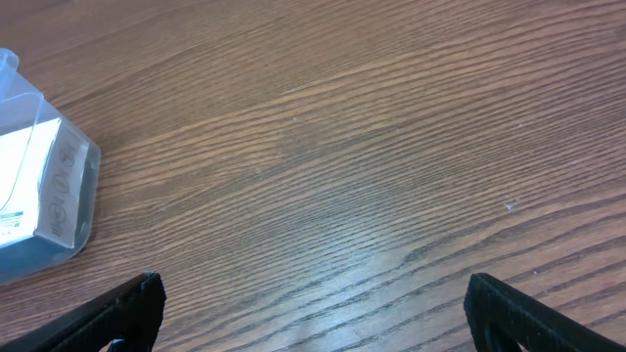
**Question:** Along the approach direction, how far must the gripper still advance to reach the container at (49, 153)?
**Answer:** 14.3 centimeters

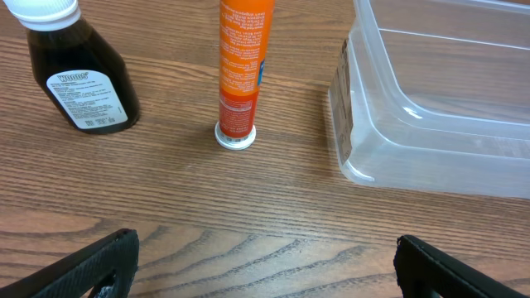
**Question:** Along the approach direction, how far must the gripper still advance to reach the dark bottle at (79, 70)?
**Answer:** 9.2 centimeters

